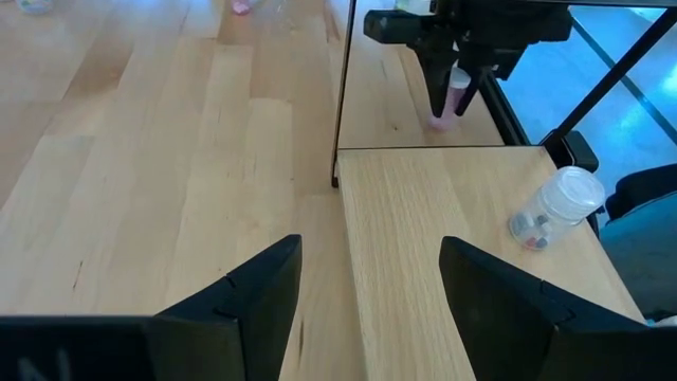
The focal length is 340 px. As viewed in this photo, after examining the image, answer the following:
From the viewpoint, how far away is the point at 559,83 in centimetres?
180.3

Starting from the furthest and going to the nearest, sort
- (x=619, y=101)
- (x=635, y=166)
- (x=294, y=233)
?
(x=619, y=101) → (x=635, y=166) → (x=294, y=233)

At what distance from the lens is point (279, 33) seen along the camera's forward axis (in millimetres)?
458

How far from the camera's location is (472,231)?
0.260m

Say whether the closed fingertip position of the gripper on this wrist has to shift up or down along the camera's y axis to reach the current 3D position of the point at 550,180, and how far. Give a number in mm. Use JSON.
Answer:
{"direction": "up", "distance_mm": 28}

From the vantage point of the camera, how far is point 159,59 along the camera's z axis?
402 mm

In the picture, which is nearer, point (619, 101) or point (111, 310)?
point (111, 310)

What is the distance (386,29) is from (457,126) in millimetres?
161

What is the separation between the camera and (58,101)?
1.146ft

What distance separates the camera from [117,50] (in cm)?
40.4

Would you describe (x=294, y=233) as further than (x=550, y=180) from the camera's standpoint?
Yes

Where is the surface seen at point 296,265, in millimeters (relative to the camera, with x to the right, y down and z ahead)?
(-12, 19, 91)

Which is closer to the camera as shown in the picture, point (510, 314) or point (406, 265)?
point (510, 314)

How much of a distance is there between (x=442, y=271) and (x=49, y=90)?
0.442 m

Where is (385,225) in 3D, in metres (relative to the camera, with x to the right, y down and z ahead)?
(0.033, 0.024, 0.255)

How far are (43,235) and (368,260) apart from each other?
25.7 cm

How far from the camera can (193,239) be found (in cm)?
28.0

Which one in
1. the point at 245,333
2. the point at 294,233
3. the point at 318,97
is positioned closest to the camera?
the point at 245,333

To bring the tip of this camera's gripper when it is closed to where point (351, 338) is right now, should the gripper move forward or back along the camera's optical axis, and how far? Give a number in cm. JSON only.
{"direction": "forward", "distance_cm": 14.1}

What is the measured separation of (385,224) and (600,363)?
0.681ft

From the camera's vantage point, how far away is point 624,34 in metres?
2.185

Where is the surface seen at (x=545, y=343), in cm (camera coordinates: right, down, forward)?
(3.5, 2.6, 5.9)

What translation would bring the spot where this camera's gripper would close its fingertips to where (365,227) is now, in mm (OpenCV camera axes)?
(7, 5, 143)

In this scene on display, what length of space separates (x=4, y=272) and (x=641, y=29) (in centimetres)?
319.9

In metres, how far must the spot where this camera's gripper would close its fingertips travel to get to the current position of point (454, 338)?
0.141

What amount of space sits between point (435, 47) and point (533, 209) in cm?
16.0

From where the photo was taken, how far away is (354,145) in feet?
1.172
